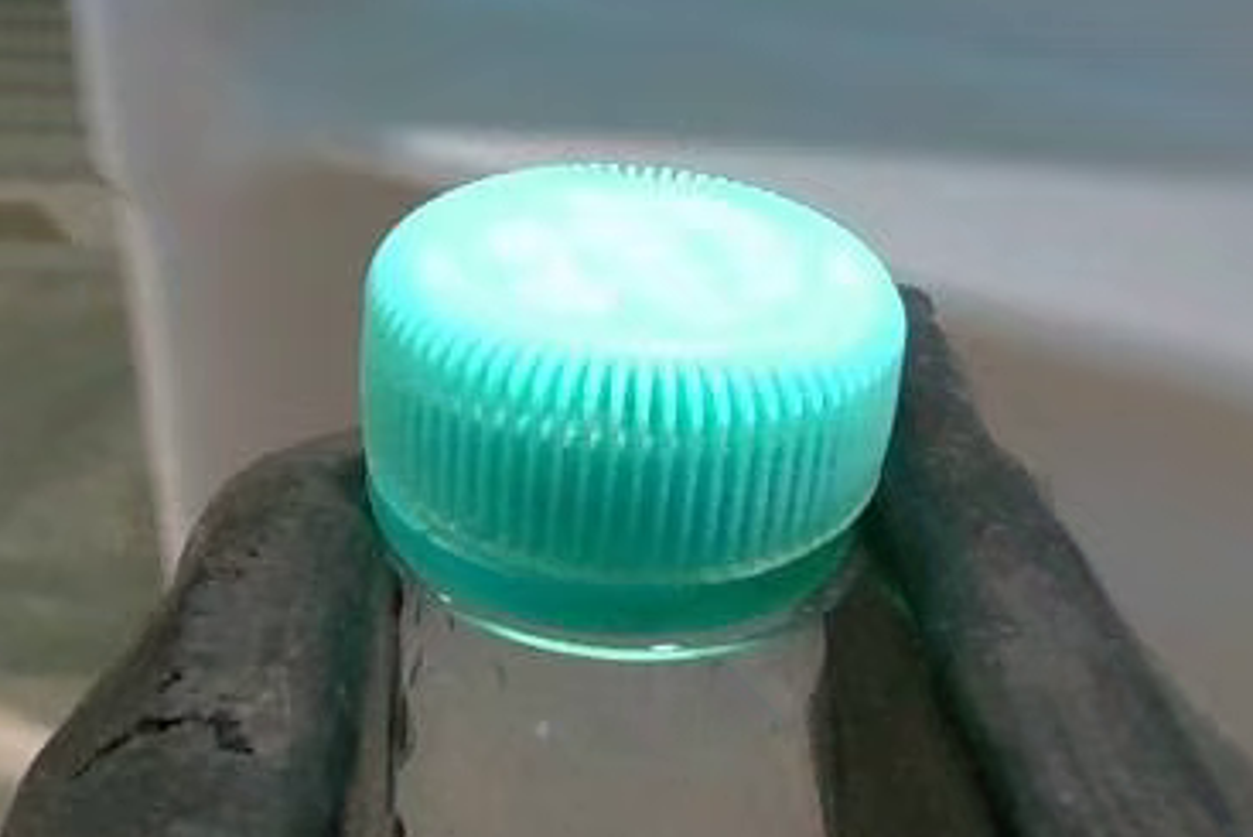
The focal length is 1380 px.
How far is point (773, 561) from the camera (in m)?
0.07
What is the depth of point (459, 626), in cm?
7.7
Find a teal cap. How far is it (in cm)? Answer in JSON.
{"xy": [633, 367], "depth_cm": 6.8}
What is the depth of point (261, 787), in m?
0.06
